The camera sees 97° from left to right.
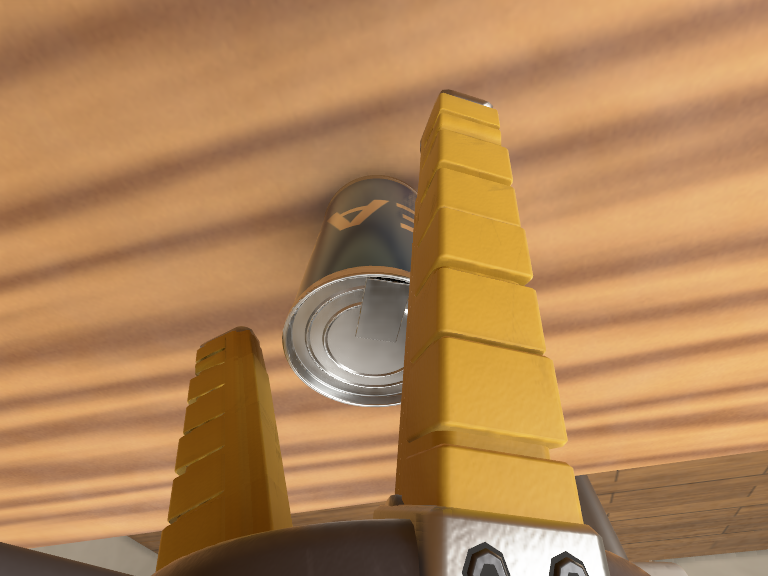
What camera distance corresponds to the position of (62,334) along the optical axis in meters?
0.24

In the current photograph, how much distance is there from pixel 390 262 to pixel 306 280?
0.03 meters

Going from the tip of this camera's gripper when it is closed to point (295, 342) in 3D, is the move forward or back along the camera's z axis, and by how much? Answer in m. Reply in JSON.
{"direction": "back", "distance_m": 0.023}

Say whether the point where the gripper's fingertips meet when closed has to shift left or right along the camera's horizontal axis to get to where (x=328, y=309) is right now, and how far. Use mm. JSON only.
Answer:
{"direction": "left", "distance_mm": 20}

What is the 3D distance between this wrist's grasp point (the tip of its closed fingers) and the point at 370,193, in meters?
0.05

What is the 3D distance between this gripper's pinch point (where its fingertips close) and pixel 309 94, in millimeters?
106

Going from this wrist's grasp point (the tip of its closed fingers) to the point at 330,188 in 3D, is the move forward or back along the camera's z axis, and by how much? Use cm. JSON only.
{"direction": "forward", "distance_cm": 4.3}

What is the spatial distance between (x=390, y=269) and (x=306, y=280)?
32 mm

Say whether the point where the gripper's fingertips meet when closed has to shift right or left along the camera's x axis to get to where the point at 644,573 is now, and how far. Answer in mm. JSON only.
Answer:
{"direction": "right", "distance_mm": 30}

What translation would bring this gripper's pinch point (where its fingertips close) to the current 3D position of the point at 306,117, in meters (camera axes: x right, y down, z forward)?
(-0.040, -0.090, 0.024)

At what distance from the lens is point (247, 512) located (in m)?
0.08

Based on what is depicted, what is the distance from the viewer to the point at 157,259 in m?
0.21

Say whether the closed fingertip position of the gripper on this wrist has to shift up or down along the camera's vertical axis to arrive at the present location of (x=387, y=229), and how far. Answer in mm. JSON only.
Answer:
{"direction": "up", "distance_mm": 28}

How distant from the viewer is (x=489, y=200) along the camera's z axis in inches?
2.60

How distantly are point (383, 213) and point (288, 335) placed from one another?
6.1cm

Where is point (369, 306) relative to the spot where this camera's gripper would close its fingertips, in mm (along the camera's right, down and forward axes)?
(-7, -1, -35)

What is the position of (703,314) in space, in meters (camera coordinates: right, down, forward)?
(0.221, 0.018, 0.235)

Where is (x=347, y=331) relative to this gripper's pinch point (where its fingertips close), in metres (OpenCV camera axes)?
(-0.014, 0.008, -0.026)

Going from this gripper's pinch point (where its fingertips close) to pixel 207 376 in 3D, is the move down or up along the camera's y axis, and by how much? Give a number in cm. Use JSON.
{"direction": "down", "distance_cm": 2.4}

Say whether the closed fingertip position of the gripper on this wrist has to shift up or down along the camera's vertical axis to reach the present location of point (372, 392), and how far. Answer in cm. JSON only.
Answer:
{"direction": "down", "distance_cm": 3.4}
